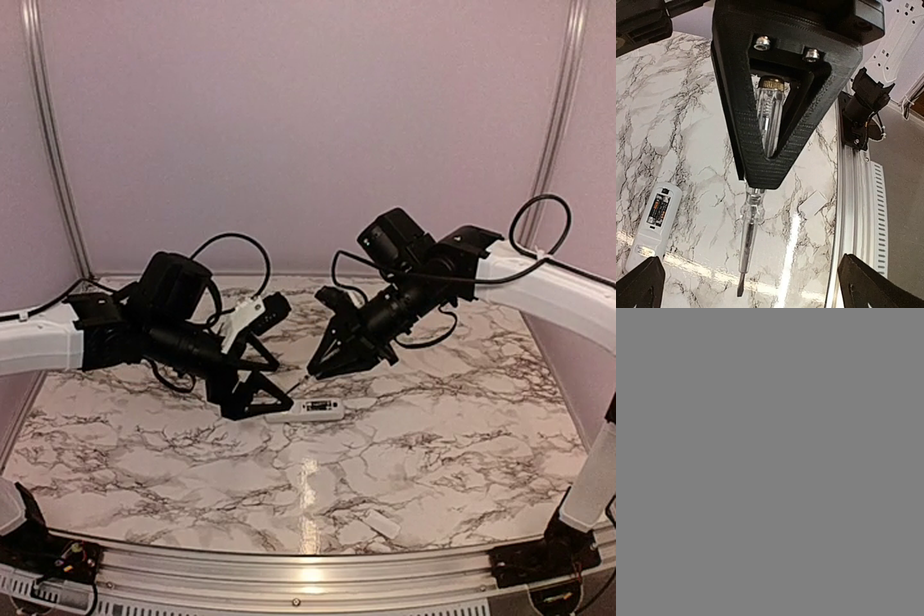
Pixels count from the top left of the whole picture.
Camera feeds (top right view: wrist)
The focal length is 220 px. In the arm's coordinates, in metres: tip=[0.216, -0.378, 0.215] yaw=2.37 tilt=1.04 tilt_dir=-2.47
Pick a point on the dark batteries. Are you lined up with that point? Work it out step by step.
Dark batteries: at (659, 208)
Going straight down, the gripper lands at: (719, 283)
Offset right in the image ≈ -0.091 m
Offset up in the image ≈ 0.093 m
Image right, in the arm's axes = (cos(yaw), sin(yaw)) = (cos(2.37), sin(2.37)) = (-0.717, 0.697)
Image up, in the arm's axes = (-sin(yaw), cos(yaw)) = (-0.697, -0.717)
Move = offset right · image right + offset up · image up = -0.091 · (-0.717, 0.697) + 0.093 · (-0.697, -0.717) = (0.000, -0.130) m
Goal = tip + move = (0.216, -0.378) + (0.000, -0.130) = (0.216, -0.508) m
Distance to move = √(0.000² + (-0.130)²) = 0.130 m
Lined up (within 0.02 m)? 0.130 ≥ 0.02, so no
